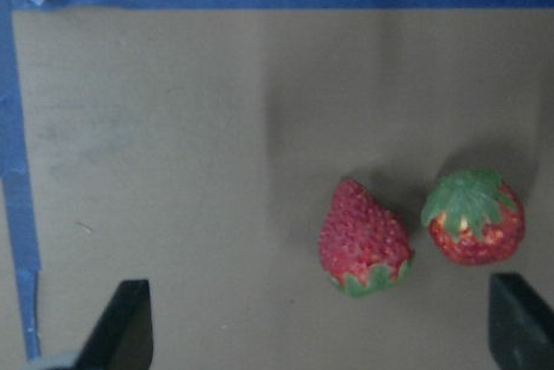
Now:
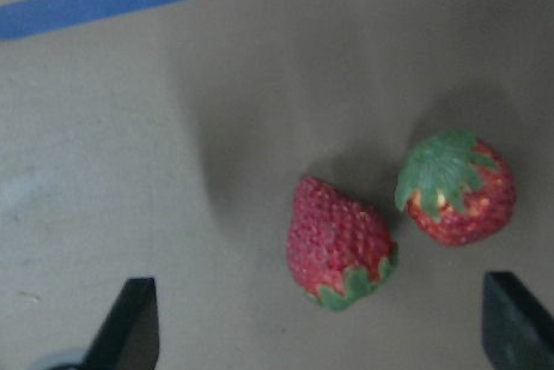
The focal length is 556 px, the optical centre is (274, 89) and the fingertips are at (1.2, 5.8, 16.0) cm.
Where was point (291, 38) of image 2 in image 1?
[365, 61]
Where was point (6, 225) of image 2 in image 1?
[81, 163]
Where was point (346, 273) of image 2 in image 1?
[372, 268]
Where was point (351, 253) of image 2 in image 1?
[379, 253]
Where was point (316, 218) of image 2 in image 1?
[353, 217]
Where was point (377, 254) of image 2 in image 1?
[400, 258]
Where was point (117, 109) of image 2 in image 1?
[202, 87]
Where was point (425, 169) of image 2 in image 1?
[454, 196]
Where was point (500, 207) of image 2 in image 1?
[510, 241]
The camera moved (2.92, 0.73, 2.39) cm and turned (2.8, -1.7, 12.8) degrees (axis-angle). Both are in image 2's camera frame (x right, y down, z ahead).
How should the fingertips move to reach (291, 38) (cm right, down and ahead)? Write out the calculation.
Same point in image 1: (365, 61)
Lens distortion: small
With the camera's turn undone = (365, 61) rotated by (-2.8, 1.7, -12.8) degrees = (376, 67)
Parallax in x = 376 - 291 = 85 px
Pixels from centre = 376 - 274 = 102 px
Depth = (focal length * move right - pixels from centre * move ahead) / parallax = (556 * 2.92 - 102 * 2.39) / 85 = (1623.52 - 243.78) / 85 = 1379.74 / 85 = 16.2 cm
Right of the camera = (x - centre x) * depth / focal length = (291 - 274) * 16.2 / 556 = 0.5 cm
Down from the camera = (y - centre y) * depth / focal length = (38 - 89) * 16.2 / 556 = -1.5 cm
Offset = (right, down, depth) - fingertips = (0.5, -1.5, 16.2) - (1.2, 5.8, 16.0) = (-0.7, -7.3, 0.2) cm
If I closed now, would that point be between the fingertips? no
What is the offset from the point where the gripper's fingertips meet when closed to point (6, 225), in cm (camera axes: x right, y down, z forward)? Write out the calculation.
Same point in image 1: (81, 163)
Lens distortion: small
With the camera's turn undone = (81, 163) rotated by (-2.8, 1.7, -12.8) degrees = (122, 229)
Parallax in x = 122 - 6 = 116 px
Pixels from centre = 122 - 274 = -152 px
Depth = (focal length * move right - pixels from centre * move ahead) / parallax = (556 * 2.92 - (-152) * 2.39) / 116 = (1623.52 - (-363.28)) / 116 = 1986.8 / 116 = 17.1 cm
Right of the camera = (x - centre x) * depth / focal length = (6 - 274) * 17.1 / 556 = -8.2 cm
Down from the camera = (y - centre y) * depth / focal length = (225 - 89) * 17.1 / 556 = 4.2 cm
Offset = (right, down, depth) - fingertips = (-8.2, 4.2, 17.1) - (1.2, 5.8, 16.0) = (-9.4, -1.6, 1.1) cm
If I closed now, would that point be between the fingertips? no
